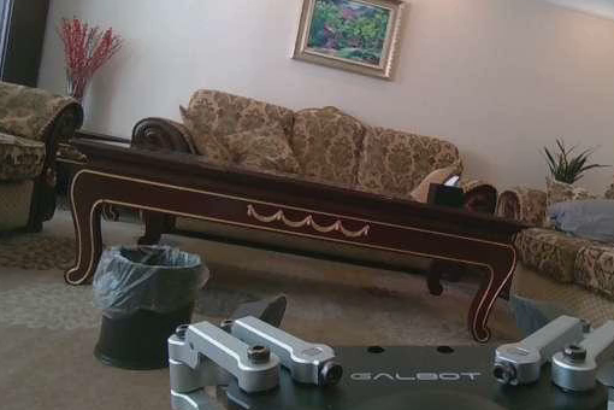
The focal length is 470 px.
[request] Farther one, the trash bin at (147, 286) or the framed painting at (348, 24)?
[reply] The framed painting
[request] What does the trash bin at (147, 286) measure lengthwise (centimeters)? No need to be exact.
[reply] 34 cm
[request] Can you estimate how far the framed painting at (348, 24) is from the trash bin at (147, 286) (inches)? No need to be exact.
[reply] 121 in
